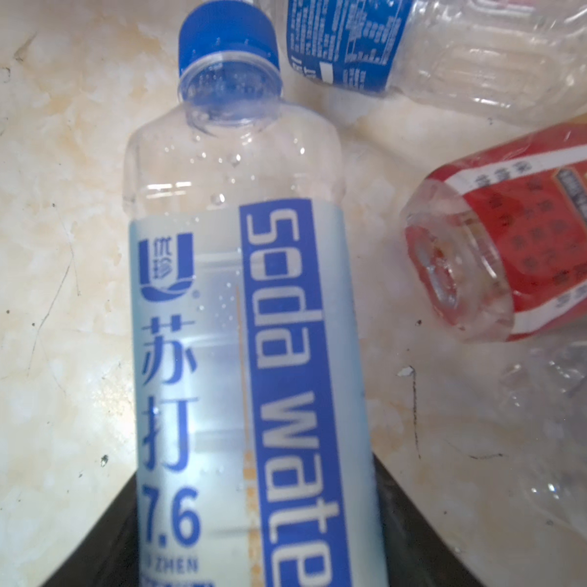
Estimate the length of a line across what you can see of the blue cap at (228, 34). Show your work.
Real size ≈ 2.9 cm
Opposite edges: (179, 38), (274, 32)
Apparent size = √((274 − 179)² + (38 − 32)²) = 95 px
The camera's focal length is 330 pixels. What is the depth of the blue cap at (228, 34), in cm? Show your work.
Distance from the camera = focal length × real size ÷ apparent size = 330 × 2.9 ÷ 95 = 10.1 cm
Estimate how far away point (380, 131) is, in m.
0.166
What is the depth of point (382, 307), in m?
0.151
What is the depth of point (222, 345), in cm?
6.6
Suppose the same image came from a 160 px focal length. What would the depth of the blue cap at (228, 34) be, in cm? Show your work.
Distance from the camera = focal length × real size ÷ apparent size = 160 × 2.9 ÷ 95 = 4.9 cm
